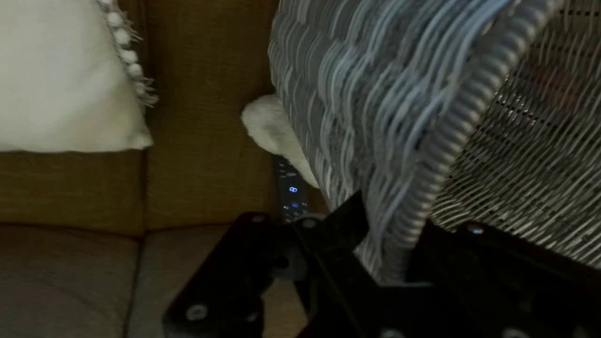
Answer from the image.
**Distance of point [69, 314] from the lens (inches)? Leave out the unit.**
17.1

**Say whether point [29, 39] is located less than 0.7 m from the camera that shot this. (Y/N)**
Y

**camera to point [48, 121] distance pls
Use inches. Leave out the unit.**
12.4

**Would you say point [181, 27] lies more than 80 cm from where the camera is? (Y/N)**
N

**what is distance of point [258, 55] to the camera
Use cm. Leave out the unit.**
44.4

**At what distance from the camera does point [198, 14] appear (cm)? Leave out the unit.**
40.7

